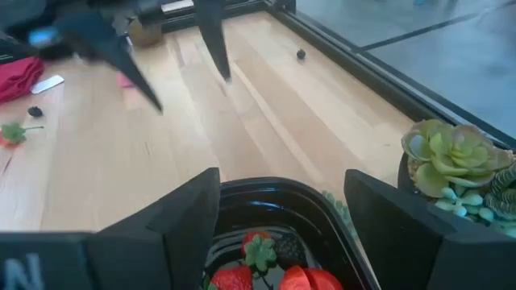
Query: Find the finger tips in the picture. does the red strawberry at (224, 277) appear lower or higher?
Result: lower
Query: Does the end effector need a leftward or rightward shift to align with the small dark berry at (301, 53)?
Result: right
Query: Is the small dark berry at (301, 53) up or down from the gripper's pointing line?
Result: up
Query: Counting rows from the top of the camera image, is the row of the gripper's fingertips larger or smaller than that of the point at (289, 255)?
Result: smaller
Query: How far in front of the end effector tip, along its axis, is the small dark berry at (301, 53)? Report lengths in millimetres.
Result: 379
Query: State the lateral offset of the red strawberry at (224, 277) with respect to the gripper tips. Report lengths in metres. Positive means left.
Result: 0.035
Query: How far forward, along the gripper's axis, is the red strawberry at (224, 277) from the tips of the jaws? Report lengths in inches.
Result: 2.0
